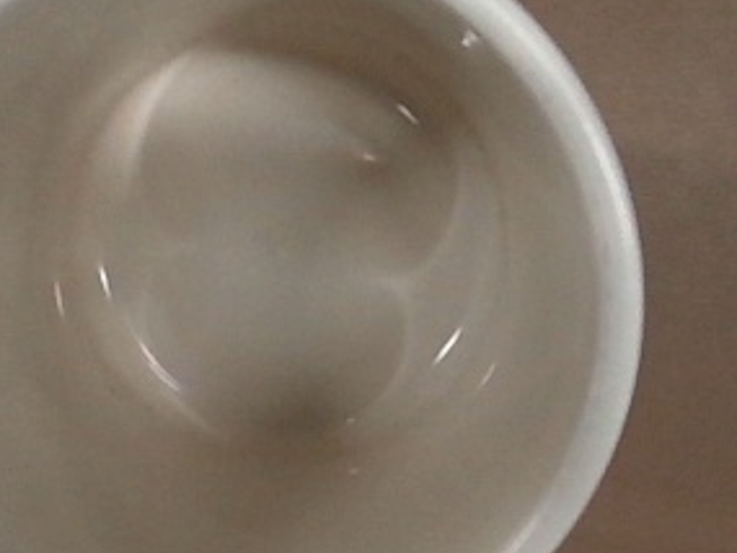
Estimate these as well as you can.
* **depth difference (the spot at pixel (645, 94) farther than the spot at pixel (89, 386)):** 0.09 metres
* **estimated depth of the spot at pixel (128, 422):** 0.18 metres
* **sensor-to-spot at pixel (539, 285) distance:** 0.17 metres
* **closer one (the spot at pixel (3, 153), the spot at pixel (324, 324)):** The spot at pixel (3, 153)
* **the spot at pixel (296, 401) observed depth:** 0.20 metres
